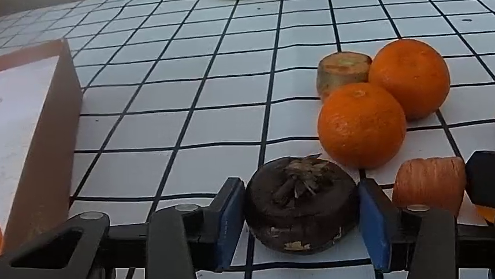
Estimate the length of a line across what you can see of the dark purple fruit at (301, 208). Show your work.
Actual size ≈ 3.3 cm
Edge pixels: (301, 157), (301, 253)
Apparent size = 253 − 157 = 96 px
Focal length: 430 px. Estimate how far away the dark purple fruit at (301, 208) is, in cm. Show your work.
Depth = focal length × actual size ÷ apparent size = 430 × 3.3 ÷ 96 = 14.8 cm
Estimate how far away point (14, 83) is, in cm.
25.0
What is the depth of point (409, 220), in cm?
10.1
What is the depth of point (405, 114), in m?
0.213
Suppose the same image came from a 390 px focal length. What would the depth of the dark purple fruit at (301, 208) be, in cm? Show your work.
Depth = focal length × actual size ÷ apparent size = 390 × 3.3 ÷ 96 = 13.4 cm
